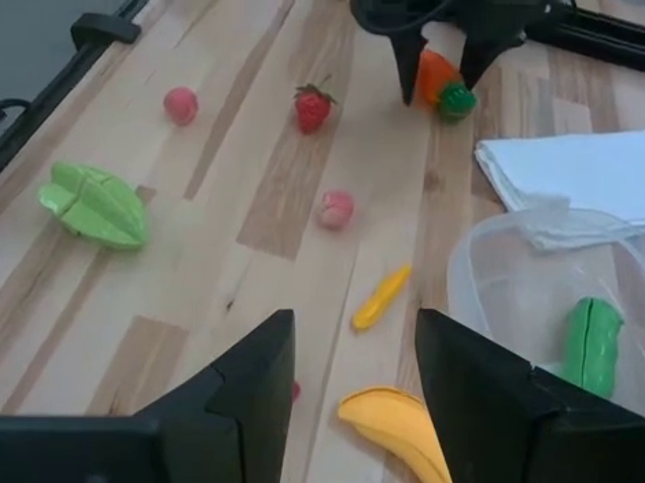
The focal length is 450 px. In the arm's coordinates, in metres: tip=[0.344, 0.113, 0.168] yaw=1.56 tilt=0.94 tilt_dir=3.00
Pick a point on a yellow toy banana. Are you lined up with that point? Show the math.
Yellow toy banana: pixel (384, 412)
Going straight down, the gripper lands at: (279, 449)
Gap right in the picture ≈ 0.058 m
Gap up in the picture ≈ 0.018 m
Picture right, in the arm's axes = (cos(yaw), sin(yaw)) = (cos(1.56), sin(1.56)) = (0.011, 1.000)
Picture up, in the arm's axes = (-sin(yaw), cos(yaw)) = (-1.000, 0.011)
Move = gap right × picture right + gap up × picture up = 0.058 × (0.011, 1.000) + 0.018 × (-1.000, 0.011) = (-0.017, 0.058) m
Goal = tip + move = (0.344, 0.113) + (-0.017, 0.058) = (0.327, 0.171) m
Length of the move = √((-0.017)² + 0.058²) = 0.060 m
Lined up (within 0.02 m)? 0.060 ≥ 0.02, so no
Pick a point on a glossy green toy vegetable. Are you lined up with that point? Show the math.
Glossy green toy vegetable: pixel (88, 198)
Going straight down, the gripper lands at: (279, 449)
Gap right in the picture ≈ -0.134 m
Gap up in the picture ≈ 0.142 m
Picture right, in the arm's axes = (cos(yaw), sin(yaw)) = (cos(1.56), sin(1.56)) = (0.011, 1.000)
Picture up, in the arm's axes = (-sin(yaw), cos(yaw)) = (-1.000, 0.011)
Move = gap right × picture right + gap up × picture up = -0.134 × (0.011, 1.000) + 0.142 × (-1.000, 0.011) = (-0.143, -0.132) m
Goal = tip + move = (0.344, 0.113) + (-0.143, -0.132) = (0.201, -0.019) m
Length of the move = √((-0.143)² + (-0.132)²) = 0.195 m
Lined up (within 0.02 m)? 0.195 ≥ 0.02, so no
